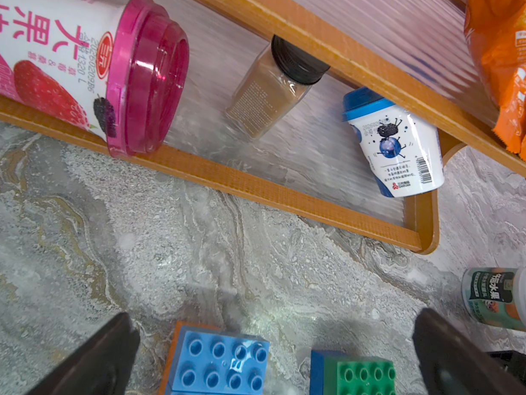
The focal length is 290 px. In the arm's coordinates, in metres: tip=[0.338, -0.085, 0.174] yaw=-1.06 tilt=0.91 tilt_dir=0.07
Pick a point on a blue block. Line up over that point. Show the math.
Blue block: at (215, 374)
Spot straight below the gripper: (179, 289)
Error right in the image ≈ 0.020 m
Error up in the image ≈ -0.047 m
Image right, in the arm's axes = (cos(yaw), sin(yaw)) = (cos(-1.06), sin(-1.06)) = (0.489, -0.872)
Image up, in the arm's axes = (-sin(yaw), cos(yaw)) = (0.872, 0.489)
Move = error right · image right + error up · image up = 0.020 · (0.489, -0.872) + (-0.047) · (0.872, 0.489) = (-0.031, -0.040) m
Target = tip + move = (0.338, -0.085) + (-0.031, -0.040) = (0.307, -0.125) m
Length of the move = √((-0.031)² + (-0.040)²) = 0.051 m
Lined up before moving (within 0.02 m)? 0.051 ≥ 0.02, so no
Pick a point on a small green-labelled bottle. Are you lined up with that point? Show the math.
Small green-labelled bottle: at (491, 294)
Spot straight below the gripper: (179, 289)
Error right in the image ≈ 0.363 m
Error up in the image ≈ -0.018 m
Image right, in the arm's axes = (cos(yaw), sin(yaw)) = (cos(-1.06), sin(-1.06)) = (0.489, -0.872)
Image up, in the arm's axes = (-sin(yaw), cos(yaw)) = (0.872, 0.489)
Move = error right · image right + error up · image up = 0.363 · (0.489, -0.872) + (-0.018) · (0.872, 0.489) = (0.162, -0.325) m
Target = tip + move = (0.338, -0.085) + (0.162, -0.325) = (0.500, -0.410) m
Length of the move = √(0.162² + (-0.325)²) = 0.363 m
Lined up (within 0.02 m)? 0.363 ≥ 0.02, so no
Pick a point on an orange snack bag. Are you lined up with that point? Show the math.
Orange snack bag: at (514, 41)
Spot straight below the gripper: (179, 289)
Error right in the image ≈ 0.157 m
Error up in the image ≈ 0.143 m
Image right, in the arm's axes = (cos(yaw), sin(yaw)) = (cos(-1.06), sin(-1.06)) = (0.489, -0.872)
Image up, in the arm's axes = (-sin(yaw), cos(yaw)) = (0.872, 0.489)
Move = error right · image right + error up · image up = 0.157 · (0.489, -0.872) + 0.143 · (0.872, 0.489) = (0.201, -0.067) m
Target = tip + move = (0.338, -0.085) + (0.201, -0.067) = (0.539, -0.152) m
Length of the move = √(0.201² + (-0.067)²) = 0.212 m
Lined up (within 0.02 m)? 0.212 ≥ 0.02, so no
